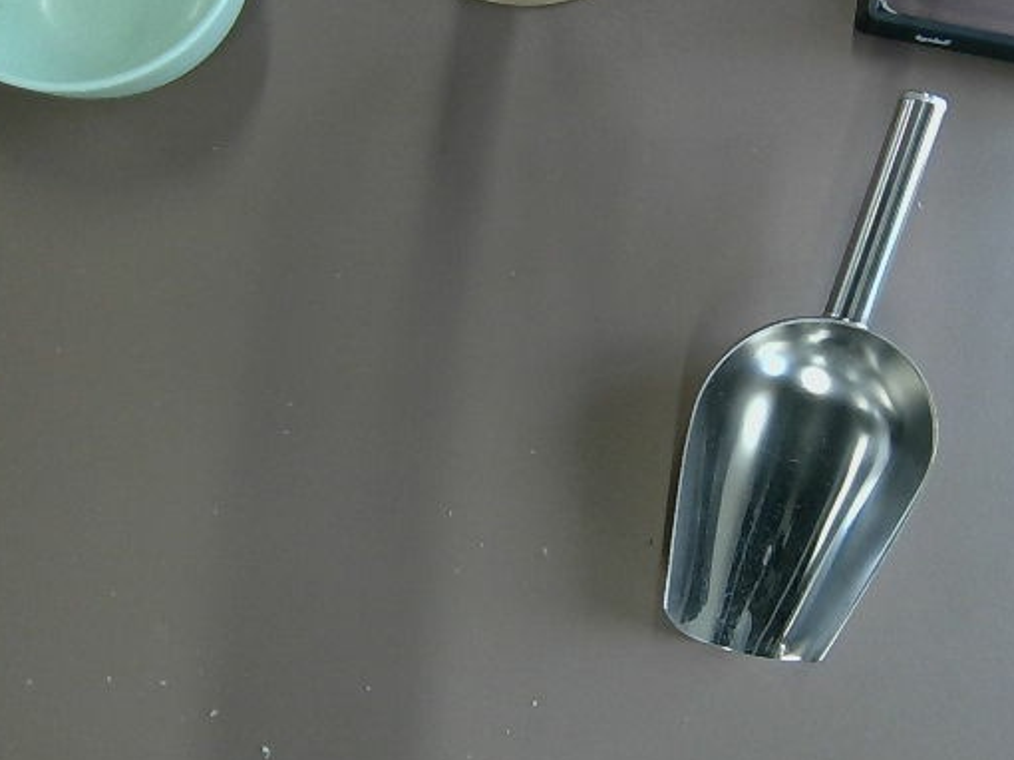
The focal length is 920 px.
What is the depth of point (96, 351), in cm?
39.1
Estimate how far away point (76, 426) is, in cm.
38.9
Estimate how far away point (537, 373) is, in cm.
39.9
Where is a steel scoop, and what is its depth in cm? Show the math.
Pixel: (810, 442)
Edge pixels: (747, 336), (935, 422)
Size in the image = sqrt((935 - 747)**2 + (422 - 336)**2) = 207 px
Real size ~ 8.1 cm
Distance = focal length * real size / size in the image = 920 * 8.1 / 207 = 36.0 cm
